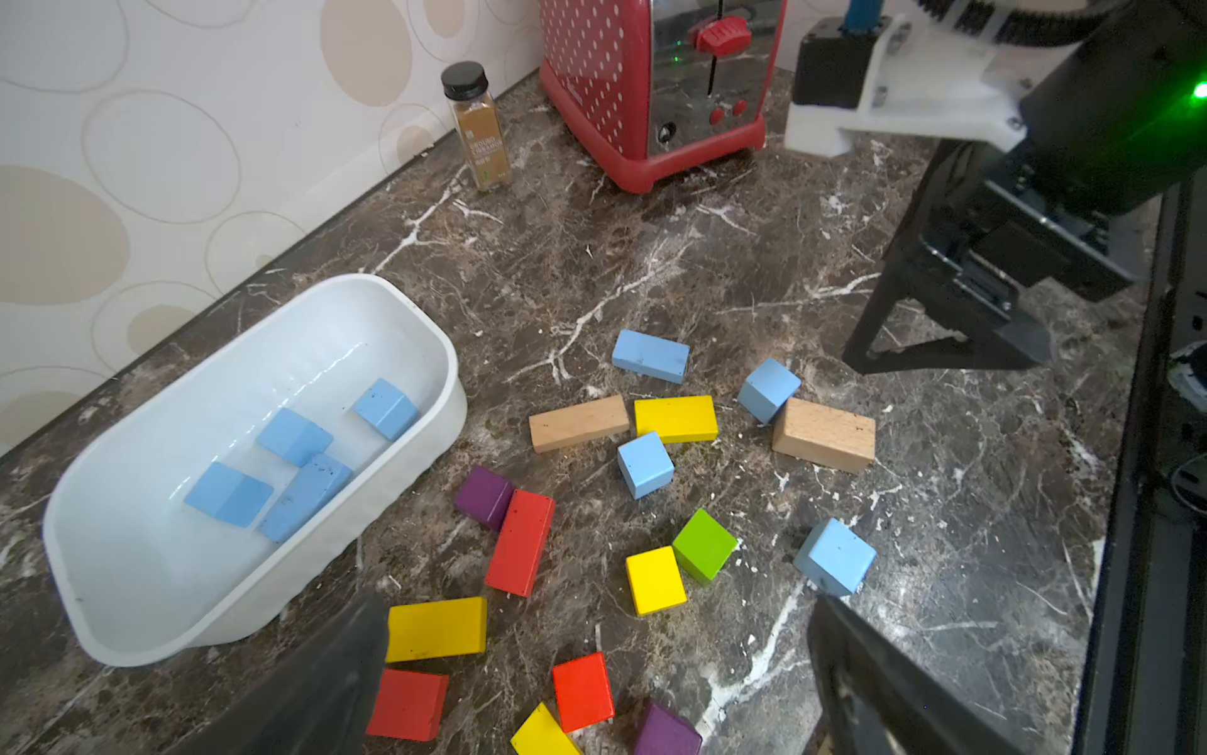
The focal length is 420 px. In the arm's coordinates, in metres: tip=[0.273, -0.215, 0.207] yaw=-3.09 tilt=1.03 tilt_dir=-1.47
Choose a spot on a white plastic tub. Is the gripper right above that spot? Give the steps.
White plastic tub: at (170, 580)
Where the gripper would land: (622, 640)
Error right in the image: about -0.317 m
Error up in the image: about 0.033 m
Image right, in the arm's axes = (cos(yaw), sin(yaw)) = (cos(-3.09), sin(-3.09)) = (-0.999, -0.052)
Image up, in the arm's axes = (-sin(yaw), cos(yaw)) = (0.052, -0.999)
Move = error right * image right + error up * image up = -0.317 * (-0.999, -0.052) + 0.033 * (0.052, -0.999) = (0.318, -0.016) m
Target = tip + move = (0.273, -0.215) + (0.318, -0.016) = (0.591, -0.231) m
Distance to move = sqrt(0.318^2 + (-0.016)^2) = 0.318 m
Lined up (within 0.02 m)? 0.318 >= 0.02, so no
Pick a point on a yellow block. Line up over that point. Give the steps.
Yellow block: at (434, 630)
Where the gripper would land: (622, 640)
Error right in the image: about -0.116 m
Error up in the image: about 0.004 m
Image right, in the arm's axes = (cos(yaw), sin(yaw)) = (cos(-3.09), sin(-3.09)) = (-0.999, -0.052)
Image up, in the arm's axes = (-sin(yaw), cos(yaw)) = (0.052, -0.999)
Move = error right * image right + error up * image up = -0.116 * (-0.999, -0.052) + 0.004 * (0.052, -0.999) = (0.116, 0.002) m
Target = tip + move = (0.273, -0.215) + (0.116, 0.002) = (0.389, -0.213) m
Distance to move = sqrt(0.116^2 + 0.002^2) = 0.116 m
Lined up before moving (within 0.02 m)? 0.116 >= 0.02, so no
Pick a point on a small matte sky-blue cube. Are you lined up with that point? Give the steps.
Small matte sky-blue cube: at (836, 557)
Where the gripper would land: (622, 640)
Error right in the image: about 0.131 m
Error up in the image: about 0.039 m
Image right, in the arm's axes = (cos(yaw), sin(yaw)) = (cos(-3.09), sin(-3.09)) = (-0.999, -0.052)
Image up, in the arm's axes = (-sin(yaw), cos(yaw)) = (0.052, -0.999)
Move = error right * image right + error up * image up = 0.131 * (-0.999, -0.052) + 0.039 * (0.052, -0.999) = (-0.129, -0.046) m
Target = tip + move = (0.273, -0.215) + (-0.129, -0.046) = (0.144, -0.261) m
Distance to move = sqrt((-0.129)^2 + (-0.046)^2) = 0.137 m
Lined up (within 0.02 m)? 0.137 >= 0.02, so no
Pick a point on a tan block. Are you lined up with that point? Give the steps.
Tan block: at (827, 436)
Where the gripper would land: (622, 640)
Error right in the image: about 0.146 m
Error up in the image: about 0.113 m
Image right, in the arm's axes = (cos(yaw), sin(yaw)) = (cos(-3.09), sin(-3.09)) = (-0.999, -0.052)
Image up, in the arm's axes = (-sin(yaw), cos(yaw)) = (0.052, -0.999)
Move = error right * image right + error up * image up = 0.146 * (-0.999, -0.052) + 0.113 * (0.052, -0.999) = (-0.140, -0.120) m
Target = tip + move = (0.273, -0.215) + (-0.140, -0.120) = (0.133, -0.335) m
Distance to move = sqrt((-0.140)^2 + (-0.120)^2) = 0.184 m
Lined up (within 0.02 m)? 0.184 >= 0.02, so no
